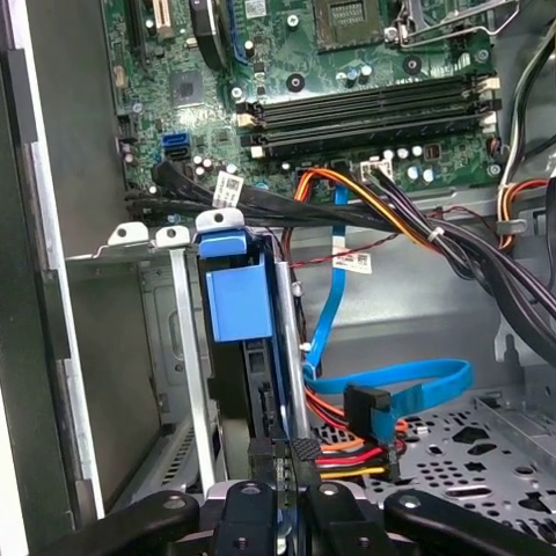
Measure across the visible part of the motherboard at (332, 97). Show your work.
Physical size ~ 24.1 cm
Opposite edges: (115, 97), (496, 97)
Size in pixels = 496 - 115 = 381 px
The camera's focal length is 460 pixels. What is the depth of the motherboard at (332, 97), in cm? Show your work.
Depth = focal length * physical size / size in pixels = 460 * 24.1 / 381 = 29.1 cm
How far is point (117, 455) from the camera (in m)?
0.228
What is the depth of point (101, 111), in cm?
27.5
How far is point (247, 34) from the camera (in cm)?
29.8
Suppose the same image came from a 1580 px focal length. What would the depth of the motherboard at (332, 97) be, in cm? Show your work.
Depth = focal length * physical size / size in pixels = 1580 * 24.1 / 381 = 99.9 cm
